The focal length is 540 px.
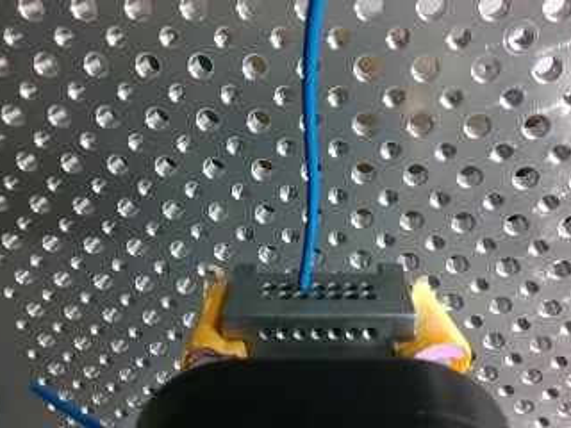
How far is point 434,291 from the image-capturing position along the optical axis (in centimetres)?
23.1

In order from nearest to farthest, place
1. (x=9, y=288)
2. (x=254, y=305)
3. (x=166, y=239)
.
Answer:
(x=254, y=305), (x=166, y=239), (x=9, y=288)

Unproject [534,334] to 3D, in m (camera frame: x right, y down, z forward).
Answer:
(0.110, 0.053, 0.233)

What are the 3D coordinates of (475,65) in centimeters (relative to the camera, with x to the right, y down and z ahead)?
(6.5, -5.1, 18.4)

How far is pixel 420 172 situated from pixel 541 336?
0.315ft

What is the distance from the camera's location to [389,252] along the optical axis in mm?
225

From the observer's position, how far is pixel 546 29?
0.573 ft

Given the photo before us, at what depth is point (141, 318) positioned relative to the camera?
26.6 centimetres

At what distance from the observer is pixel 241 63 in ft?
0.65

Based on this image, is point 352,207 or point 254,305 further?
point 352,207

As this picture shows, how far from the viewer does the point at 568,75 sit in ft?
0.59

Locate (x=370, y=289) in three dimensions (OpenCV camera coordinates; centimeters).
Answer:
(2.0, 1.8, 12.5)

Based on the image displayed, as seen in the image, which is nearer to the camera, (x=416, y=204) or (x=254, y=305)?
(x=254, y=305)

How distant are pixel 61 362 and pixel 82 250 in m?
0.08

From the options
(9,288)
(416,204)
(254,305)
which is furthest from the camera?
(9,288)

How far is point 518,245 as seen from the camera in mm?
213

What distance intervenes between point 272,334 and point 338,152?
0.350 feet

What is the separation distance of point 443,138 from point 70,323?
7.94 inches

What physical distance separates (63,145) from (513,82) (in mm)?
175

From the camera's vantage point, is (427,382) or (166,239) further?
(166,239)

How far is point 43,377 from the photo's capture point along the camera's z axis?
0.980 ft

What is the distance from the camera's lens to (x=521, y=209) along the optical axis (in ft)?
0.68

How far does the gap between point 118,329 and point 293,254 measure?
0.338 feet
